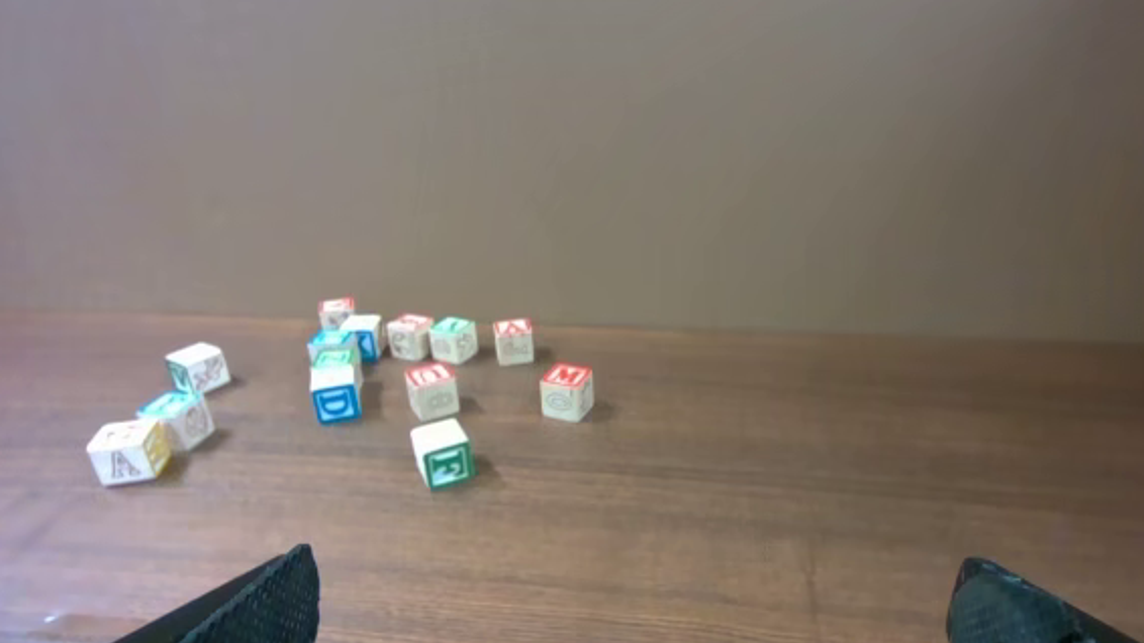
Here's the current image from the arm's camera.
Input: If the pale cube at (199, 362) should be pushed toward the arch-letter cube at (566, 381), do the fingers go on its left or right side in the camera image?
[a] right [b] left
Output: [b]
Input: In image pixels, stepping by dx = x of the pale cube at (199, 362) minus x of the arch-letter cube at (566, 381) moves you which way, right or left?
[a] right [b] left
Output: [b]
